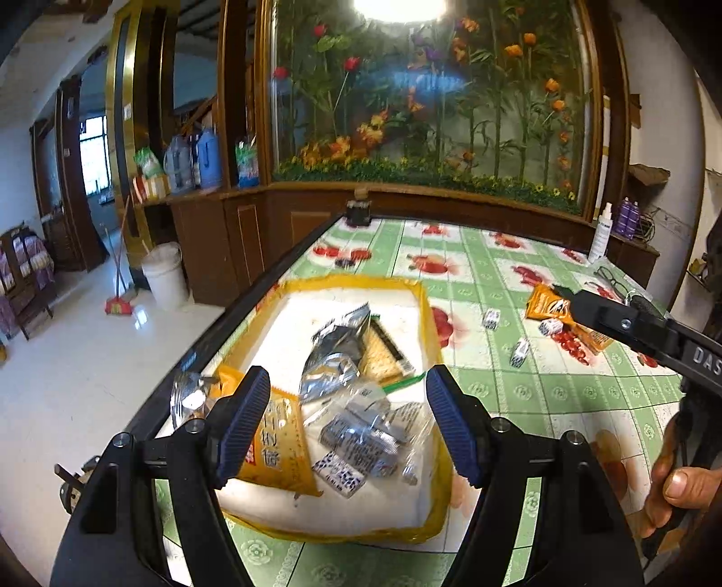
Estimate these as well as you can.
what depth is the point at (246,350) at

Approx. 274 mm

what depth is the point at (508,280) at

Approx. 445 mm

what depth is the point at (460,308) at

Approx. 370 mm

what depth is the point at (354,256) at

Approx. 513 mm

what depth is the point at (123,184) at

Approx. 1457 mm

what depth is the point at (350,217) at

Approx. 667 mm

